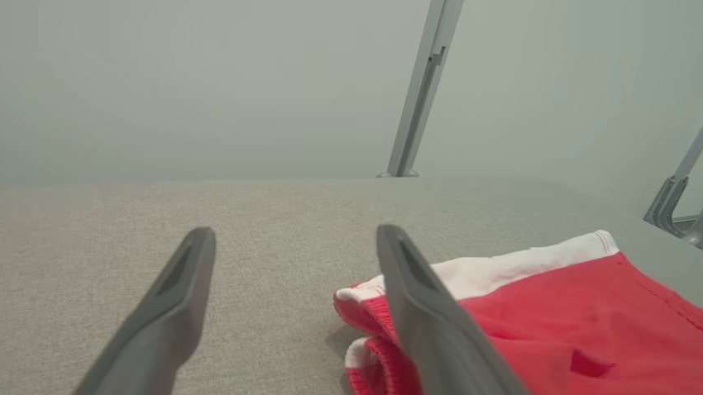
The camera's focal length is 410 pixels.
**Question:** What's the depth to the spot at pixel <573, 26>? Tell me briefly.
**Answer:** Relative to the camera, the spot at pixel <573, 26> sits at a depth of 92 centimeters.

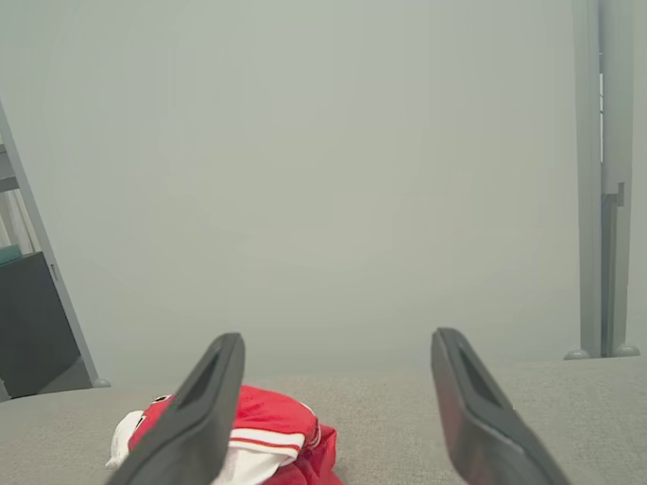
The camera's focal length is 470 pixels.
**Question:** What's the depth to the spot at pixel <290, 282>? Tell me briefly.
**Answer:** Relative to the camera, the spot at pixel <290, 282> sits at a depth of 83 centimeters.

